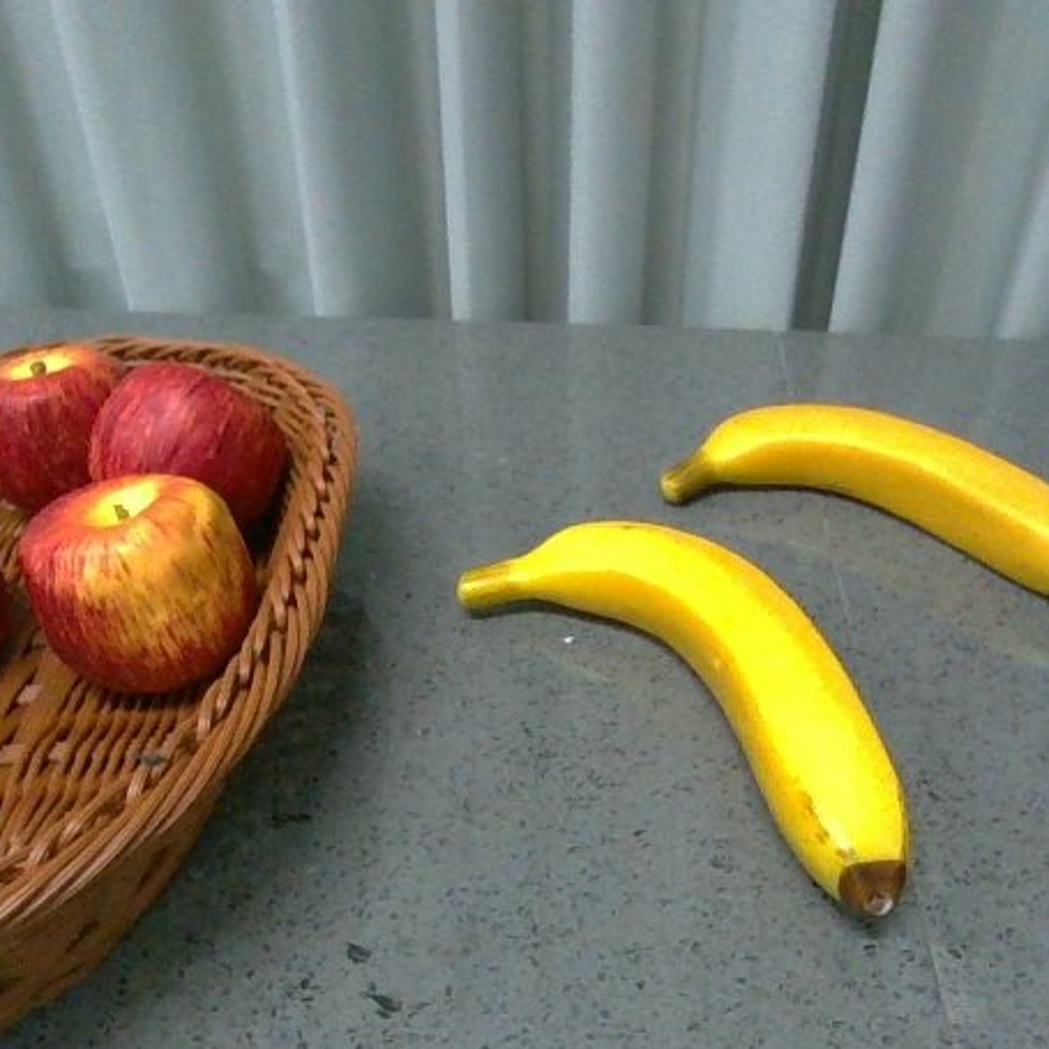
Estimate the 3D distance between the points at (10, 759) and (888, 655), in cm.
30.5
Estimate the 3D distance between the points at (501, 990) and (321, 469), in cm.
18.6
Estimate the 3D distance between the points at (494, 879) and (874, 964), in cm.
10.5
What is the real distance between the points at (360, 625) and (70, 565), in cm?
11.7
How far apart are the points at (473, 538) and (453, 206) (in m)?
0.296
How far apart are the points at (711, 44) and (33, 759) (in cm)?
56.7
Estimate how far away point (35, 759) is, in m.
0.282
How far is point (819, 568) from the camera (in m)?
0.388
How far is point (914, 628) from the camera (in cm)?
35.4
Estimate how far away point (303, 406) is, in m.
0.383
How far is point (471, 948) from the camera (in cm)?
24.5
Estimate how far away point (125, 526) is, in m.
0.285
